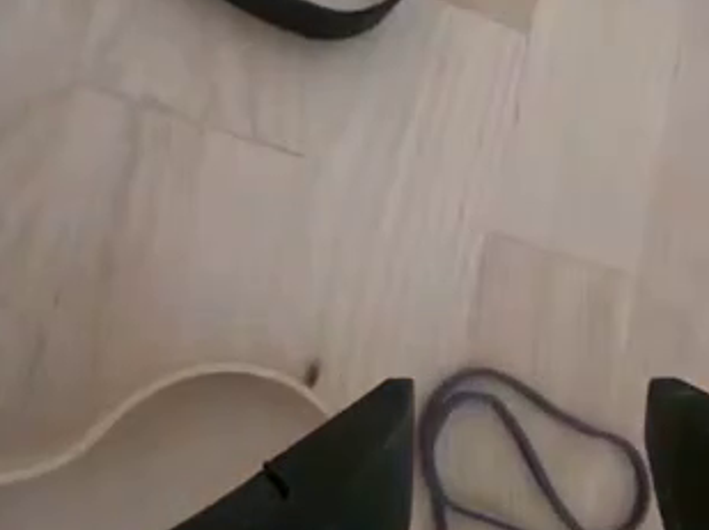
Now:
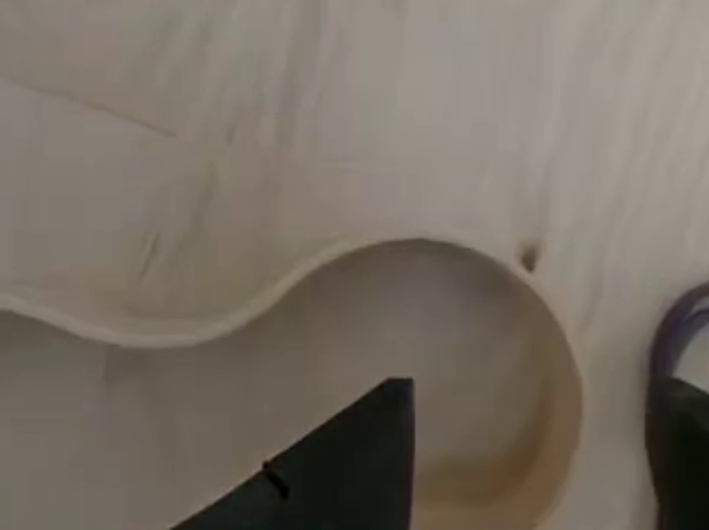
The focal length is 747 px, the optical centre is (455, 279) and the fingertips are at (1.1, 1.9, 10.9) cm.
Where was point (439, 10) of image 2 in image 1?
[223, 188]
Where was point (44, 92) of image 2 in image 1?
out of view
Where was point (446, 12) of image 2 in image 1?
[229, 189]
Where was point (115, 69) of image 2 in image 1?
out of view
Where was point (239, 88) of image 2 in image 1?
[61, 263]
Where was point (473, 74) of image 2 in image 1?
[255, 236]
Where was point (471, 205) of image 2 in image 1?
[261, 339]
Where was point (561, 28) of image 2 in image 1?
[322, 193]
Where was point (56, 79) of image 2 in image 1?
out of view
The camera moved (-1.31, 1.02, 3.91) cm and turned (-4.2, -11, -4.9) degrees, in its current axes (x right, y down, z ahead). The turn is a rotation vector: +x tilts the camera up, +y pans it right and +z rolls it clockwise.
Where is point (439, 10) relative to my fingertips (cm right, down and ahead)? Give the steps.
In image 1: (223, 188)
Lens distortion: small
Corrected for the turn = (223, 188) rotated by (4.2, 11, 4.9) degrees = (382, 123)
Shift in y = 123 - 10 = 113 px
Pixels from centre = 123 - 279 = -156 px
Depth = (focal length * move down - pixels from centre * move ahead) / shift = (747 * 1.02 - (-156) * 3.91) / 113 = (761.94 - (-609.96)) / 113 = 1371.9 / 113 = 12.1 cm
Right of the camera = (x - centre x) * depth / focal length = (439 - 455) * 12.1 / 747 = -0.3 cm
Down from the camera = (y - centre y) * depth / focal length = (10 - 279) * 12.1 / 747 = -4.4 cm
Offset = (right, down, depth) - fingertips = (-0.3, -4.4, 12.1) - (1.1, 1.9, 10.9) = (-1.4, -6.3, 1.2) cm
Between the fingers? no
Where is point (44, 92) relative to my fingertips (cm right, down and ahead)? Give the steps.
In image 1: out of view, so can't triangulate
Depth ≈ 10.6 cm
Right of the camera = (x - centre x) * depth / focal length = (44 - 455) * 10.6 / 747 = -5.8 cm
Down from the camera = (y - centre y) * depth / focal length = (92 - 279) * 10.6 / 747 = -2.7 cm
Offset = (right, down, depth) - fingertips = (-5.8, -2.7, 10.6) - (1.1, 1.9, 10.9) = (-6.9, -4.6, -0.3) cm
Between the fingers? no
